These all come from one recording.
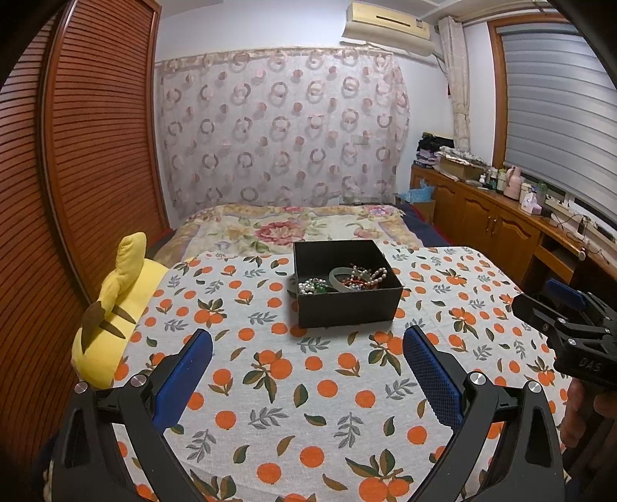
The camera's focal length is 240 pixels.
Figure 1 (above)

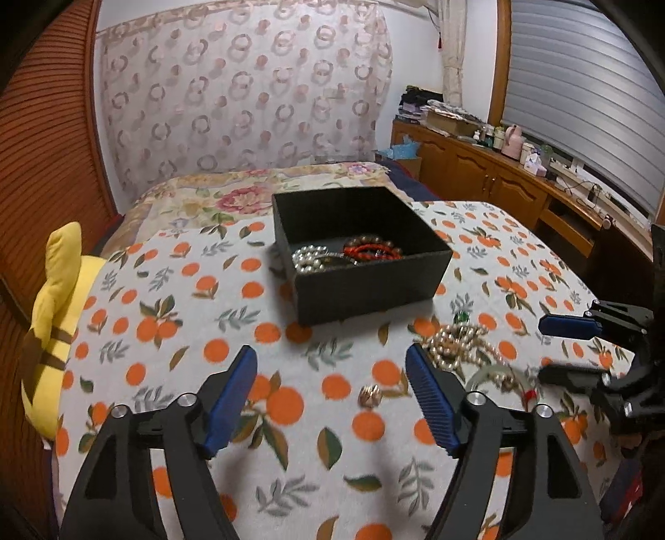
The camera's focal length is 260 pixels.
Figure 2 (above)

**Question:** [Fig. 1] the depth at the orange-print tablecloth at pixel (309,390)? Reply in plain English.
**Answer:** It's 217mm away.

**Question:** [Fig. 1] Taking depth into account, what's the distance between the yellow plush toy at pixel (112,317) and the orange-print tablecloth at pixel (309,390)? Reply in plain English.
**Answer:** My estimate is 468mm.

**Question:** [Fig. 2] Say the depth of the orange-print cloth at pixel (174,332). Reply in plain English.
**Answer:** Maybe 181mm.

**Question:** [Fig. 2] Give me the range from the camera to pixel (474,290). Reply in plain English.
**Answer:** 241mm or so.

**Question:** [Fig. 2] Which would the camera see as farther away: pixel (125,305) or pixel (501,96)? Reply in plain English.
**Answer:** It's pixel (501,96).

